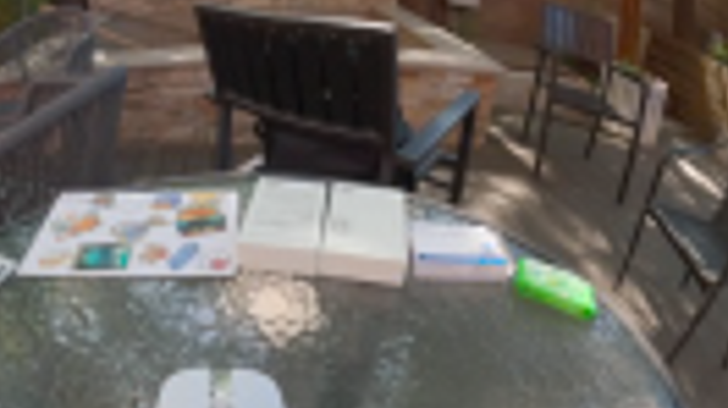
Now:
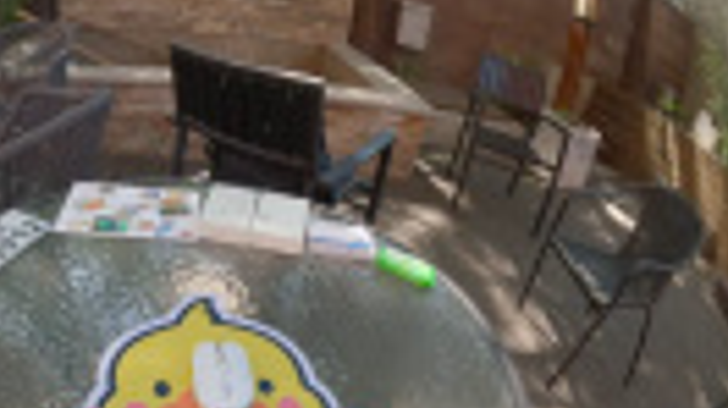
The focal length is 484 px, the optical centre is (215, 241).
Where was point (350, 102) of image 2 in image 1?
[413, 64]
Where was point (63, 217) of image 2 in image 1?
[34, 250]
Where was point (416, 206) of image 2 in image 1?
[496, 177]
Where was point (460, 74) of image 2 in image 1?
[516, 30]
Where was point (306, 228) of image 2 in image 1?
[408, 241]
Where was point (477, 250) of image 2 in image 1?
[565, 223]
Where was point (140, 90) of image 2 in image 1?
[180, 73]
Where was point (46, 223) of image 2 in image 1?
[11, 261]
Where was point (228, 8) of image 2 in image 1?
out of view
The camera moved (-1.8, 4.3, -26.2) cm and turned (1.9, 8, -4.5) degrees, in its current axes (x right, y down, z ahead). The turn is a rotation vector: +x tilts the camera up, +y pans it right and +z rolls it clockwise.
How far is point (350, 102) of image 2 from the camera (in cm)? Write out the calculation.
Match in image 1: (413, 64)
Lens distortion: too large to triangulate
Depth by eye ≈ 247.5 cm
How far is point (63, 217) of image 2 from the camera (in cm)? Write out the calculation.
Match in image 1: (34, 250)
Lens distortion: too large to triangulate
Depth by eye ≈ 69.8 cm
